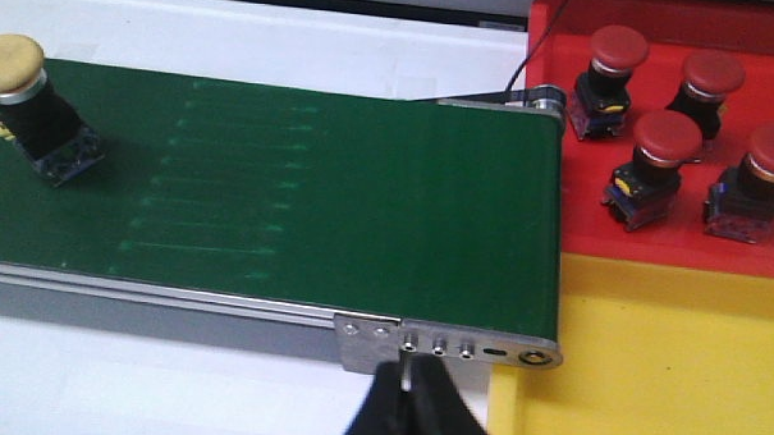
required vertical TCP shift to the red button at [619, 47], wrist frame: up: 0.04 m
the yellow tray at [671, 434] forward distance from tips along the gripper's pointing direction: 0.19 m
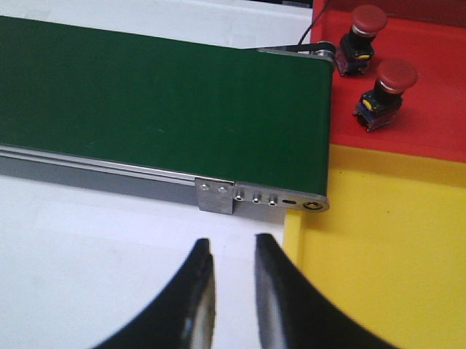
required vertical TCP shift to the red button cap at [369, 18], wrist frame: up: 0.08 m
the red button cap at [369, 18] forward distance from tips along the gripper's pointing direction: 0.32 m
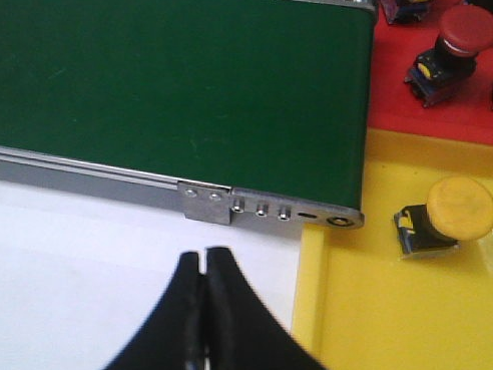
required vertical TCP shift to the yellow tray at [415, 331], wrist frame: down: 0.15 m
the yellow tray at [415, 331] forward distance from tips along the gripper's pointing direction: 0.17 m
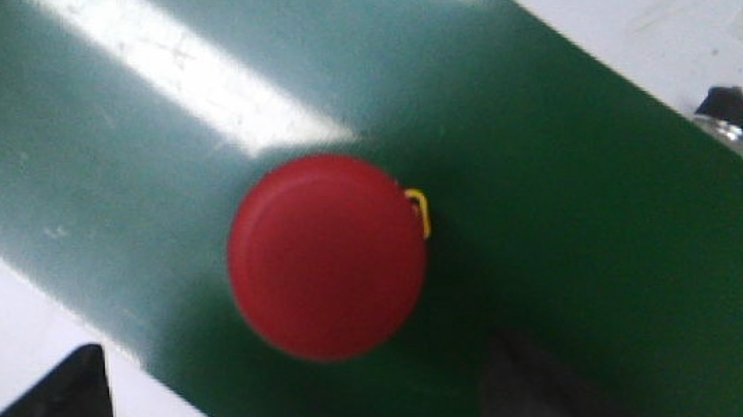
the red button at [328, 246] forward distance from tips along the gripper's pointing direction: 0.03 m
